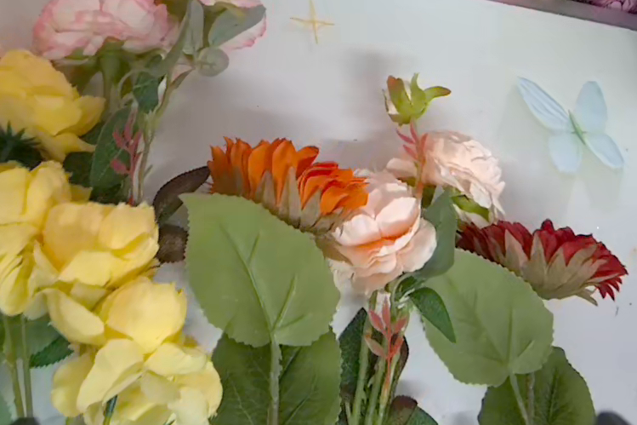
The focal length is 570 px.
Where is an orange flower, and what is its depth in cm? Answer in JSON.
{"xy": [309, 192], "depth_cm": 28.1}
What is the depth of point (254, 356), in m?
0.30
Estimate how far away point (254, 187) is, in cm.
28.3
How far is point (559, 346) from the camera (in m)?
0.40
